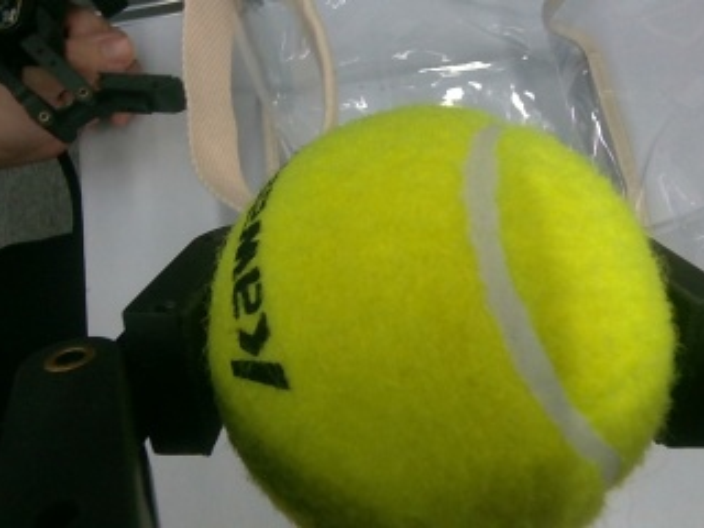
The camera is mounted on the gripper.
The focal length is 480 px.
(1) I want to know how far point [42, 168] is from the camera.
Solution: 1.135 meters
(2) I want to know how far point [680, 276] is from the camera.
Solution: 0.081 meters
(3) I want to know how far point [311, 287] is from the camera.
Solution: 0.060 meters
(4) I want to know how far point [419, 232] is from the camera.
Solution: 0.058 meters
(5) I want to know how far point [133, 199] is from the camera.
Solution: 0.356 meters
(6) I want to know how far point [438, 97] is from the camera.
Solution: 0.345 meters
